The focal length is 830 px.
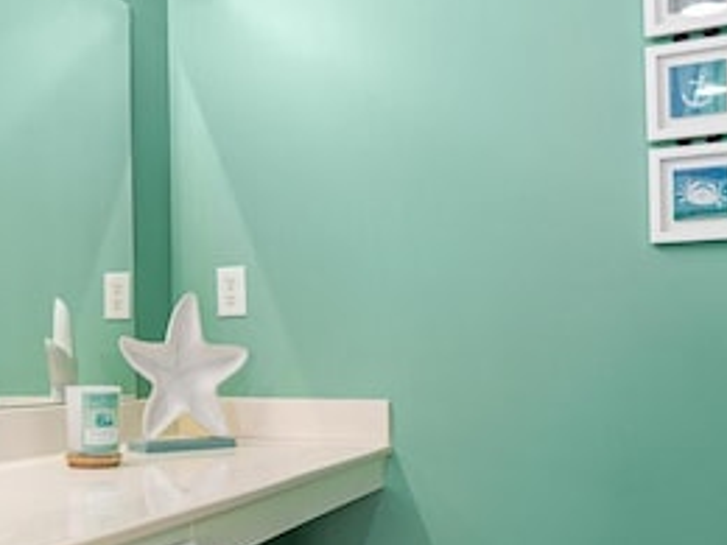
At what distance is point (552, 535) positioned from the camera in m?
1.69

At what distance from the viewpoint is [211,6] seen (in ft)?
6.78

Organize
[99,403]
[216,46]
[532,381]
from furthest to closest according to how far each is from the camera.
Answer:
1. [216,46]
2. [532,381]
3. [99,403]

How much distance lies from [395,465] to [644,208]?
72 centimetres

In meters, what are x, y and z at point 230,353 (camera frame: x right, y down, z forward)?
(-0.29, 0.18, 1.75)

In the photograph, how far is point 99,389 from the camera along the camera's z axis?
1.42 meters

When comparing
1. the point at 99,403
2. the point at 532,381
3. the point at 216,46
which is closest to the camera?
the point at 99,403

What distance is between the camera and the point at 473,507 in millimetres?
1741

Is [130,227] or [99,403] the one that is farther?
[130,227]

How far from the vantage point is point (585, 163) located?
1731mm

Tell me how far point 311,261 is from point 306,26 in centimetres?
53

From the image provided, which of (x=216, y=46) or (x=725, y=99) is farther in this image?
(x=216, y=46)

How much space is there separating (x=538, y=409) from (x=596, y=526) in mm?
258

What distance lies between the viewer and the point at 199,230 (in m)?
2.01

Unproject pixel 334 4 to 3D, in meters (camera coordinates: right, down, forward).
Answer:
(-0.08, -0.59, 1.94)

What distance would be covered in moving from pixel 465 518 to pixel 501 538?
0.27 feet

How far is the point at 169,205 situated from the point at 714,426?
130cm

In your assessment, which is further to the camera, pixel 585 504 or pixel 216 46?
pixel 216 46

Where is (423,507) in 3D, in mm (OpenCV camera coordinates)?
(127, 514, 1773)

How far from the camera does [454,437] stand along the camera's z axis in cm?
176

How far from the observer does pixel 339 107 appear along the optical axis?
75.4 inches

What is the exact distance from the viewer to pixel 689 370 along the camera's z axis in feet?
5.37

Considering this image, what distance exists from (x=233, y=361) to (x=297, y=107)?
24.1 inches
